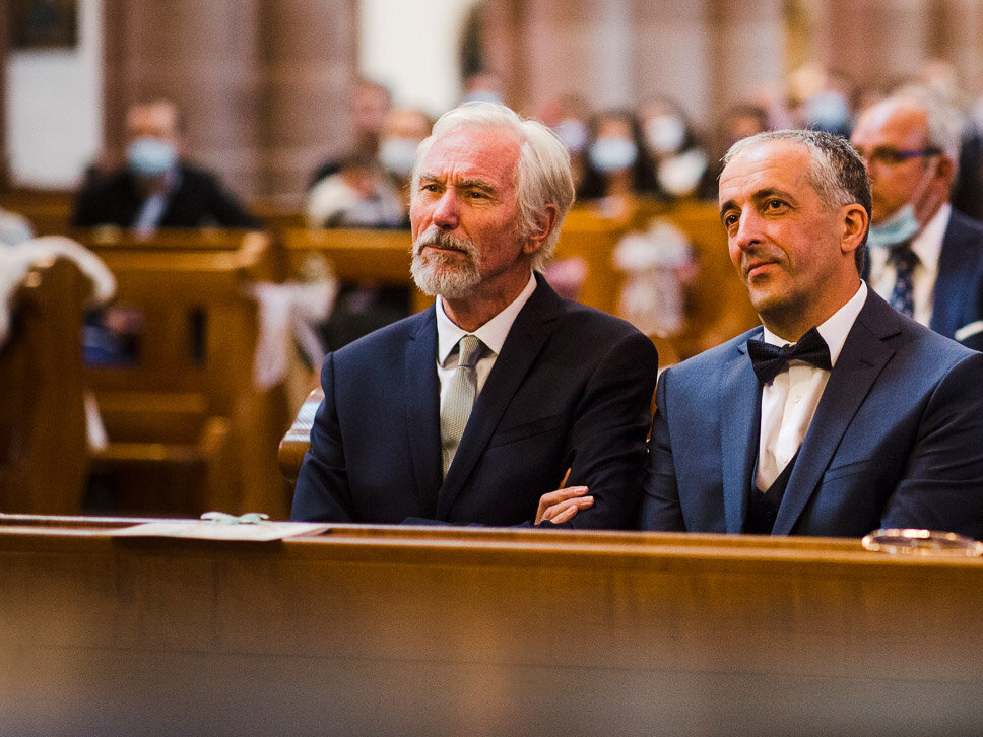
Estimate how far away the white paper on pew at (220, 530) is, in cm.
395.5
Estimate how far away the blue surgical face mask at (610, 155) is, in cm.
1920.3
